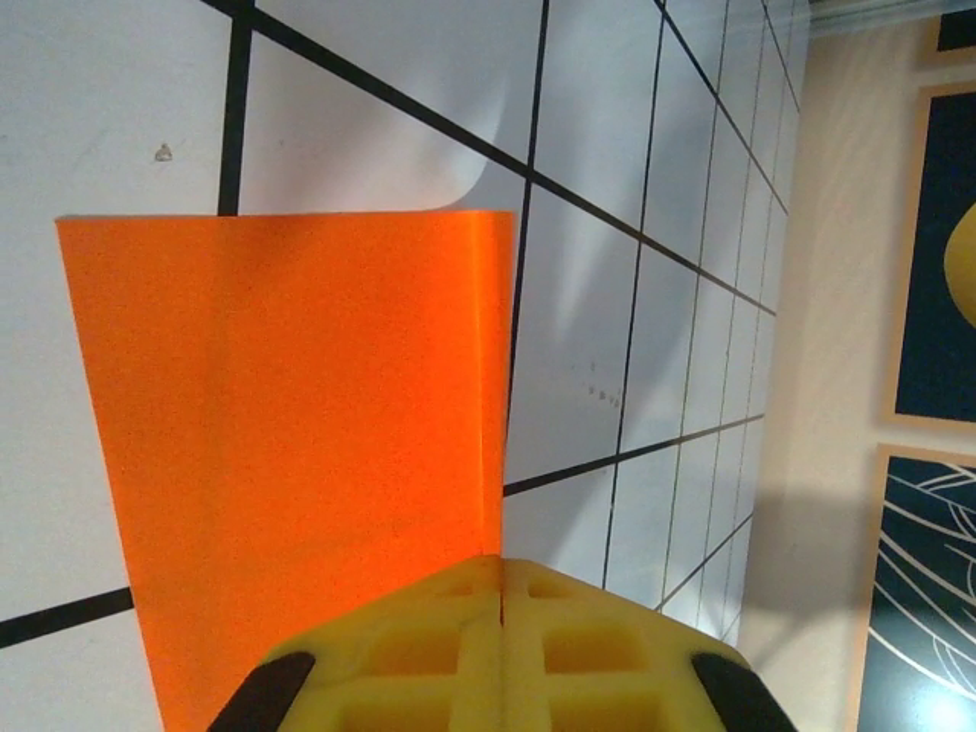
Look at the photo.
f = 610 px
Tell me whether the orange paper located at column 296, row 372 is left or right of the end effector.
left

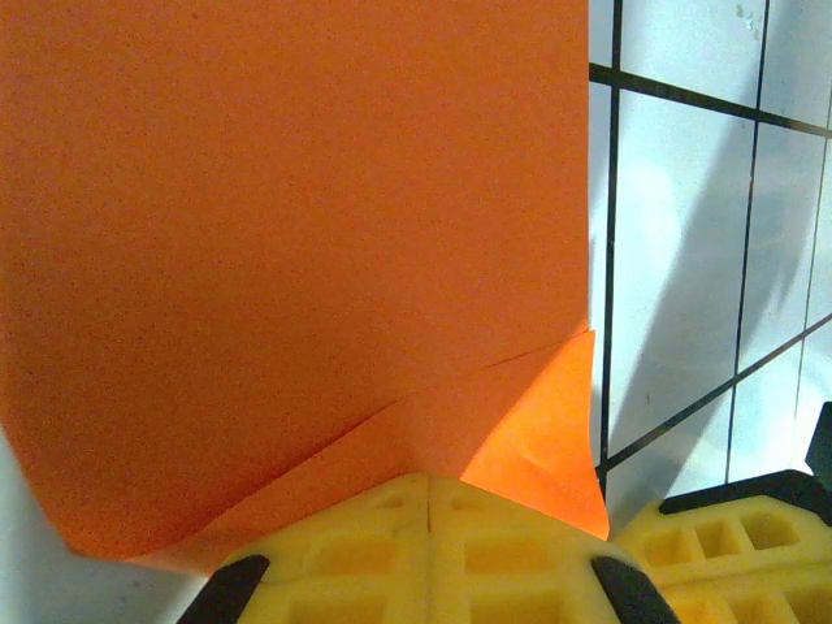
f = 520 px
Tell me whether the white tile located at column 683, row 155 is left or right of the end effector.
right

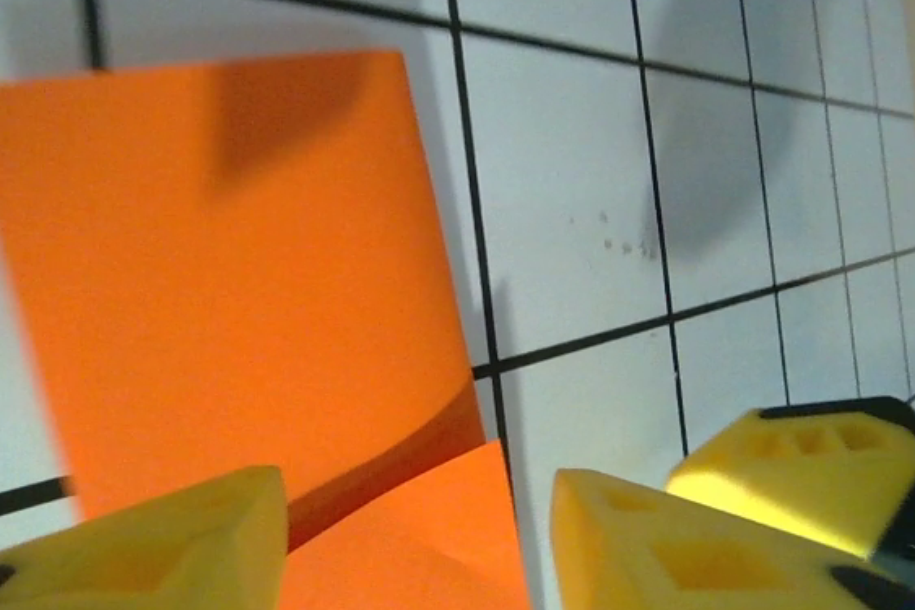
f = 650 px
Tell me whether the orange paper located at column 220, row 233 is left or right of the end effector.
left

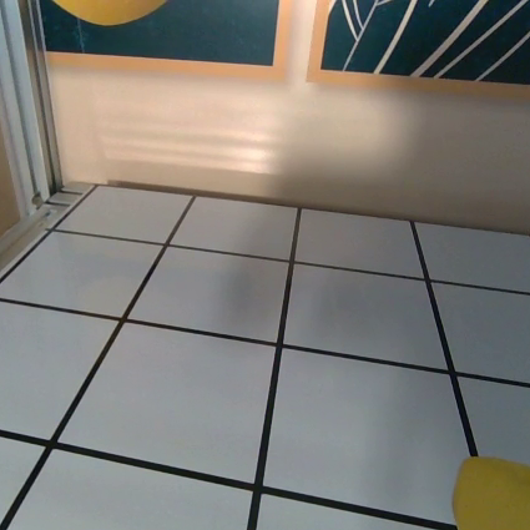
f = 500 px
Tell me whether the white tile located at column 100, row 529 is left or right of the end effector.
left

